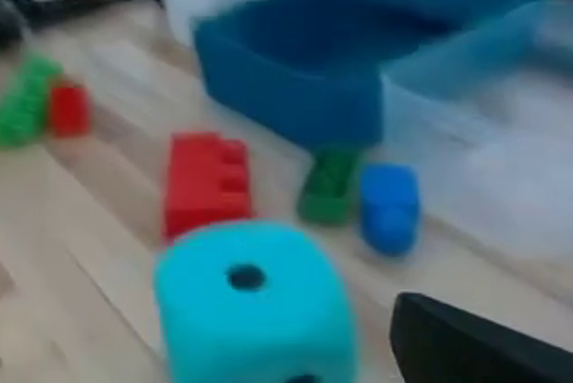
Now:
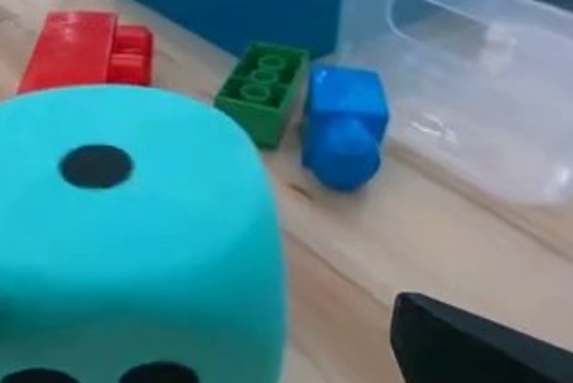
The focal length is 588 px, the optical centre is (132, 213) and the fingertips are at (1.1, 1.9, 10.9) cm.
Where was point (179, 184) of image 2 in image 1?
[291, 283]
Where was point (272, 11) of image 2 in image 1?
[331, 123]
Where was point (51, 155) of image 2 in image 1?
[221, 273]
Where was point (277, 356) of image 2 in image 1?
[349, 369]
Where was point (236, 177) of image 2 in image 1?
[320, 276]
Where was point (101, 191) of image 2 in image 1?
[252, 292]
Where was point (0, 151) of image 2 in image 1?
[194, 267]
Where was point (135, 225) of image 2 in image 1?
[270, 306]
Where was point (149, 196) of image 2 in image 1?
[278, 292]
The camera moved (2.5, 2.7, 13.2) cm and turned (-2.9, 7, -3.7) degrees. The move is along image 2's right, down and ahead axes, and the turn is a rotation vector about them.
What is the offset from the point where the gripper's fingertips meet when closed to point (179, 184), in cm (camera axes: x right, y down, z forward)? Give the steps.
In image 1: (291, 283)
Lens distortion: small
Without the rotation = (291, 283) rotated by (2.9, -7, 3.7) degrees = (212, 259)
Shift in y = 259 − 184 = 75 px
Pixels from centre = 259 − 213 = 46 px
Depth = (focal length × move down − pixels from centre × move ahead) / shift = (588 × 2.7 − 46 × 13.2) / 75 = (1587.6 − 607.2) / 75 = 980.4 / 75 = 13.1 cm
Right of the camera = (x − centre x) × depth / focal length = (179 − 132) × 13.1 / 588 = 1.0 cm
Down from the camera = (y − centre y) × depth / focal length = (184 − 213) × 13.1 / 588 = -0.6 cm
Offset = (right, down, depth) − fingertips = (1.0, -0.6, 13.1) − (1.1, 1.9, 10.9) = (-0.1, -2.5, 2.2) cm
Between the fingers? no
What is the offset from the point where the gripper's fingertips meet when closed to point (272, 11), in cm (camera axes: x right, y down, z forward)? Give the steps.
In image 1: (331, 123)
Lens distortion: small
Without the rotation = (331, 123) rotated by (2.9, -7, 3.7) degrees = (261, 106)
Shift in y = 106 − 11 = 95 px
Pixels from centre = 106 − 213 = -107 px
Depth = (focal length × move down − pixels from centre × move ahead) / shift = (588 × 2.7 − (-107) × 13.2) / 95 = (1587.6 − (-1412.4)) / 95 = 3000 / 95 = 31.6 cm
Right of the camera = (x − centre x) × depth / focal length = (272 − 132) × 31.6 / 588 = 7.5 cm
Down from the camera = (y − centre y) × depth / focal length = (11 − 213) × 31.6 / 588 = -10.9 cm
Offset = (right, down, depth) − fingertips = (7.5, -10.9, 31.6) − (1.1, 1.9, 10.9) = (6.4, -12.8, 20.7) cm
Between the fingers? no
